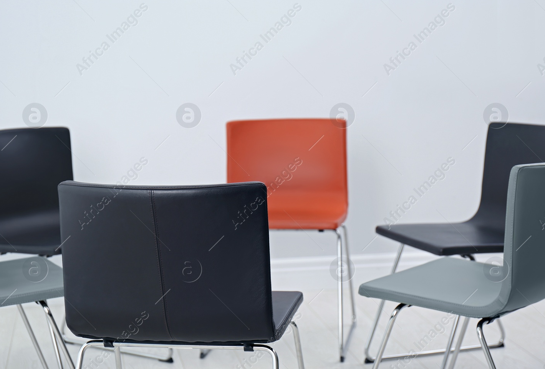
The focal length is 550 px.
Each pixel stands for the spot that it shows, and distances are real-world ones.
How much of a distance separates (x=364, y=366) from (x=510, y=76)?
1860 mm

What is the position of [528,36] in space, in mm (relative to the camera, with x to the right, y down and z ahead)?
(1395, -804, 3036)

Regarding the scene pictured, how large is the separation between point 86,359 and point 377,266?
1635mm

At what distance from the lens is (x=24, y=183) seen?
2376 mm

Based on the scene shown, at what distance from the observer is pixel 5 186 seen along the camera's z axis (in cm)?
230

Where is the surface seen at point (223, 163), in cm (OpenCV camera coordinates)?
(-25, -11, 287)

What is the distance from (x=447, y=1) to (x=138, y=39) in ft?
5.30

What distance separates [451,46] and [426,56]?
0.49 feet

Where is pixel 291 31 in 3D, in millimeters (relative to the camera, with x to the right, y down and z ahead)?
(96, -779, 2832)

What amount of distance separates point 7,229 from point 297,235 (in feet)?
4.74

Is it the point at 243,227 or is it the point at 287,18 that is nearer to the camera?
the point at 243,227

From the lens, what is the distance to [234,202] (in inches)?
43.4

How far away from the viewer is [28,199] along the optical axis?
239cm

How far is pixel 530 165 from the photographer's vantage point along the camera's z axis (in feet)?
4.26

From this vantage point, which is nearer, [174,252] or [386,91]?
[174,252]

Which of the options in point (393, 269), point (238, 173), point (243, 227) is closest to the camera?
point (243, 227)

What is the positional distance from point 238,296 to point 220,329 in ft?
0.30

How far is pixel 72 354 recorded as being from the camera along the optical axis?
2.22 m

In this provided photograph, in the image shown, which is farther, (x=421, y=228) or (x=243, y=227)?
(x=421, y=228)

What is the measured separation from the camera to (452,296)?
1529 mm

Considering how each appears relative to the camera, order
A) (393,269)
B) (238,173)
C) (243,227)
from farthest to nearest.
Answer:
1. (238,173)
2. (393,269)
3. (243,227)

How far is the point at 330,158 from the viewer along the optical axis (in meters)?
2.62

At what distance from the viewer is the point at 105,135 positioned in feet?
9.04
